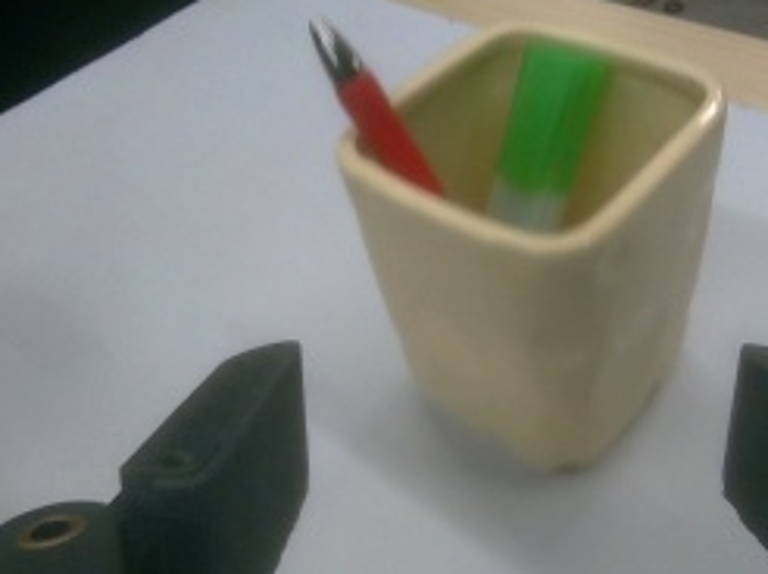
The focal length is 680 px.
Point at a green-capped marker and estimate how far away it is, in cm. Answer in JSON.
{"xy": [563, 73], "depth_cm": 19.2}
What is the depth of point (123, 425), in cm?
27.5
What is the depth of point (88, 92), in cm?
44.6
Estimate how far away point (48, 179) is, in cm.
39.0
